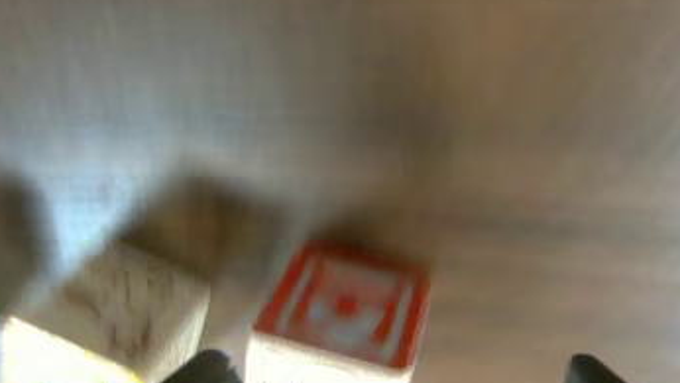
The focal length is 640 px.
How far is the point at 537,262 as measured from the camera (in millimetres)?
128

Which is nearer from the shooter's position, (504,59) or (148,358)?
(504,59)

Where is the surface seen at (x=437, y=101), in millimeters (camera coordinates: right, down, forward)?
(18, -17, 118)

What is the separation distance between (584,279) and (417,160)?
4.2 cm

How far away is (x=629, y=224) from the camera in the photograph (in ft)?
0.389

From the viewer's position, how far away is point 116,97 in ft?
0.454

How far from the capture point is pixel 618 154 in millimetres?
113

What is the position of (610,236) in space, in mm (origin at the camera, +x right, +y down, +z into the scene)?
(53, 9, 121)

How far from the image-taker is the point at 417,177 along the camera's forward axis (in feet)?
0.416

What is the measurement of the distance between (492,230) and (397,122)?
2.9 centimetres

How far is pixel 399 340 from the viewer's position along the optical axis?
118 mm

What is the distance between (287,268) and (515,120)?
2.15 inches

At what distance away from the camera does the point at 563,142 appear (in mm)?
115

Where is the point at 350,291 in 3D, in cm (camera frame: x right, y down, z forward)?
(0.2, 2.0, 12.8)

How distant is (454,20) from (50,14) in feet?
0.273

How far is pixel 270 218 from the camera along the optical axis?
0.466 ft

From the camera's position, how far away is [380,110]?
4.81 inches

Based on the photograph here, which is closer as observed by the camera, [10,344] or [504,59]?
[504,59]

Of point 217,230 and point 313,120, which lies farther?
point 217,230

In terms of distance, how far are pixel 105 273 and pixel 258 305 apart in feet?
0.115
